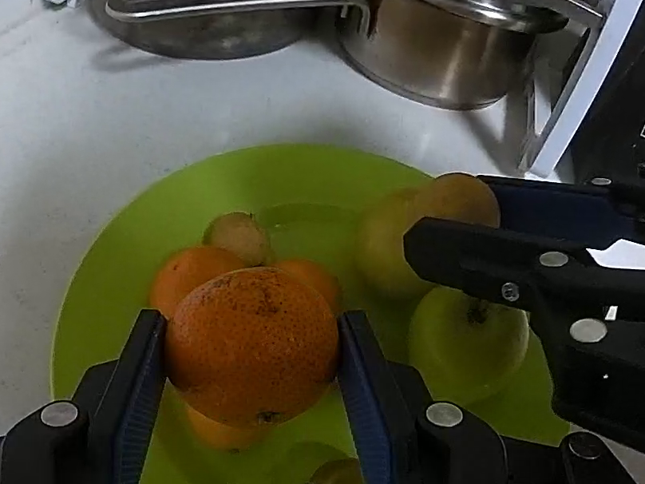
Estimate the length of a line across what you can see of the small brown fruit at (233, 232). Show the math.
True size ≈ 2.9 cm
Edges: (211, 221), (272, 252)
Size in pixels = sqrt((272 - 211)^2 + (252 - 221)^2) = 68 px
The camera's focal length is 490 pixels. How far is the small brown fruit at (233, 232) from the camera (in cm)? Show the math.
Distance = focal length * true size / size in pixels = 490 * 2.9 / 68 = 20.9 cm
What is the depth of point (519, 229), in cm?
13.8
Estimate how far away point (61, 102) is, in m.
0.296
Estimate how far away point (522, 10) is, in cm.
25.3
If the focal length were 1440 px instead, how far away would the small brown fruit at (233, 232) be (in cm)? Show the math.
Distance = focal length * true size / size in pixels = 1440 * 2.9 / 68 = 61.4 cm
